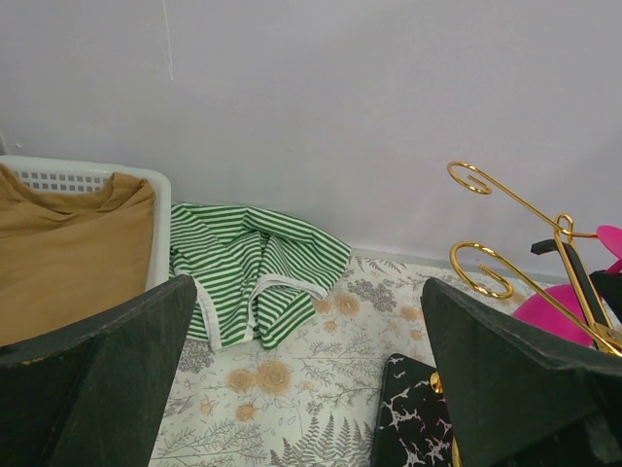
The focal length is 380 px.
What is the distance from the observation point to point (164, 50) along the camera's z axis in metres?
0.44

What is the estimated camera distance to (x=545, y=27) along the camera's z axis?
46.0 cm

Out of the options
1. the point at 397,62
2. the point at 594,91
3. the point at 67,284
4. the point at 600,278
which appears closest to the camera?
the point at 600,278

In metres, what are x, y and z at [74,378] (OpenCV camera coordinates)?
(-0.049, 0.028, 0.076)

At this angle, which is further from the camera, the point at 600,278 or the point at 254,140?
the point at 254,140

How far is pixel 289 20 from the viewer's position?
43.0cm

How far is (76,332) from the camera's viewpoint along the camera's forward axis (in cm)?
8.9

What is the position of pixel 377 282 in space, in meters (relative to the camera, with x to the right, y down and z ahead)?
(0.109, 0.074, 0.642)

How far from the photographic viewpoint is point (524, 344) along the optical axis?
83 millimetres

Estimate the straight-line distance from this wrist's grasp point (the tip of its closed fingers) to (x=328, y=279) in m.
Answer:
0.45

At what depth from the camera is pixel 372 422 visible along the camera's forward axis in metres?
0.46

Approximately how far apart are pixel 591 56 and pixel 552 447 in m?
0.60

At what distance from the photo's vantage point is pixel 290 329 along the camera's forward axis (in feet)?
1.71

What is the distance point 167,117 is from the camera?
0.50 m

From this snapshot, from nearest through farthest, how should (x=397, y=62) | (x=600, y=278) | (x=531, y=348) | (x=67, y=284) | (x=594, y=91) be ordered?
(x=531, y=348)
(x=600, y=278)
(x=67, y=284)
(x=397, y=62)
(x=594, y=91)

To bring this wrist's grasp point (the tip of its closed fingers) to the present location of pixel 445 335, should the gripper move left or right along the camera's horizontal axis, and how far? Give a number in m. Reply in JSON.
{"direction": "right", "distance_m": 0.047}

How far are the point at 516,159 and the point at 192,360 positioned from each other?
22.09 inches

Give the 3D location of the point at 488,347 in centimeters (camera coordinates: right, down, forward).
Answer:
(4.4, 2.7, 9.5)

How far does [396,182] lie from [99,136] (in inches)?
17.27

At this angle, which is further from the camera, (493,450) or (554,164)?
(554,164)

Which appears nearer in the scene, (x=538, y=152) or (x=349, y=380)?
(x=349, y=380)

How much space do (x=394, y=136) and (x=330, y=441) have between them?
411mm

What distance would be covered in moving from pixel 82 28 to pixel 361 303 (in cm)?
50.8

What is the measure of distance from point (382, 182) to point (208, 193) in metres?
0.28

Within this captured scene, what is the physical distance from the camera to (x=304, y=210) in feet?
2.08

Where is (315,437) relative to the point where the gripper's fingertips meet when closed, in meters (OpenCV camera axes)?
(0.006, 0.210, 0.284)

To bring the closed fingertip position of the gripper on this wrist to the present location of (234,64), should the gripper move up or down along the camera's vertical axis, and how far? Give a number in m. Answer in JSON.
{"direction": "up", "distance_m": 0.231}
